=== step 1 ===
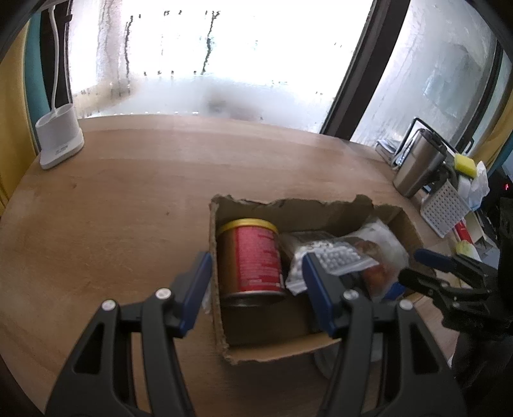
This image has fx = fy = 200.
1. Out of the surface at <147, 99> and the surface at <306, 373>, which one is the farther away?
The surface at <147, 99>
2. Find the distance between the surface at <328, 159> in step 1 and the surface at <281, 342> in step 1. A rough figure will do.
Around 14in
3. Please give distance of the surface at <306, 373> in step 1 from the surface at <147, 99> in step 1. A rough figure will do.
Around 23in
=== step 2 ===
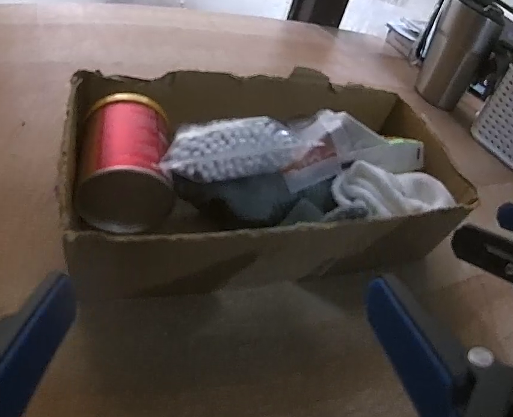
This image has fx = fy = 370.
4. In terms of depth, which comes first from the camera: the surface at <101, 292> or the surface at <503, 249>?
The surface at <503, 249>
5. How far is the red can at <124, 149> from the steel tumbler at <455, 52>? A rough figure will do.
Around 17in
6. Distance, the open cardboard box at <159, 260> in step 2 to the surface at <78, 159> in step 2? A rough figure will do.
Around 3in
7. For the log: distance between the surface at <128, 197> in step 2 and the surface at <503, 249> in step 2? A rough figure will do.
Around 7in
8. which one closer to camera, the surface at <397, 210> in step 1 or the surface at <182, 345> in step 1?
The surface at <182, 345> in step 1
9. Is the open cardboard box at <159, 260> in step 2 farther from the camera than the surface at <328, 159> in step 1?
No
